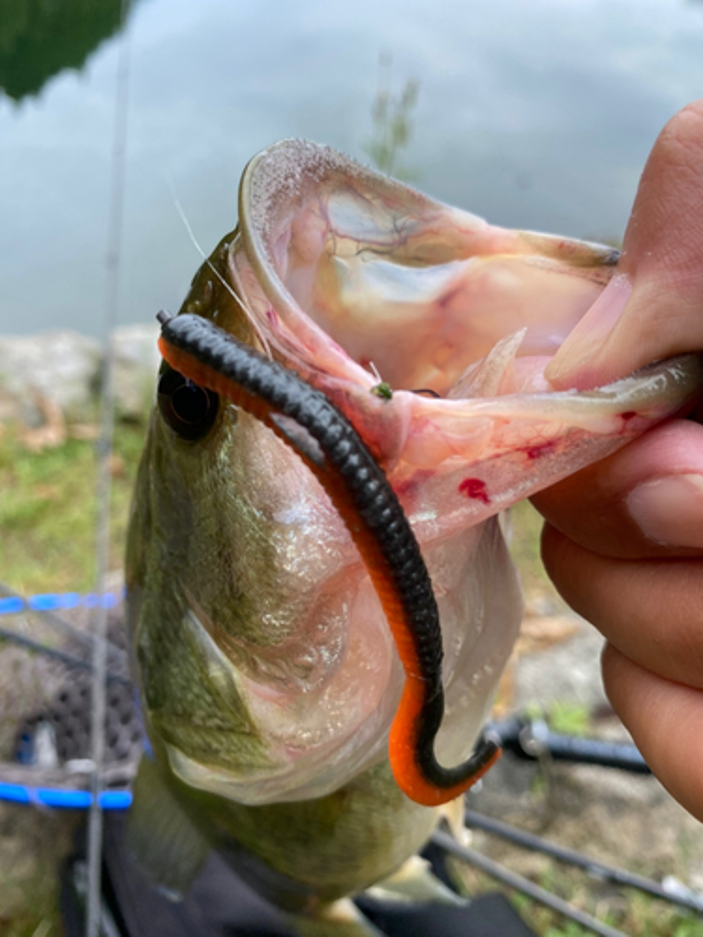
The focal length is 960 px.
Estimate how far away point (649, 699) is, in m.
0.221
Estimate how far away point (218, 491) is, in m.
0.209
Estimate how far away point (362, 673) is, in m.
0.218
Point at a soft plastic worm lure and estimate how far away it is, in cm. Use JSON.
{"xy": [364, 527], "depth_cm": 15.3}
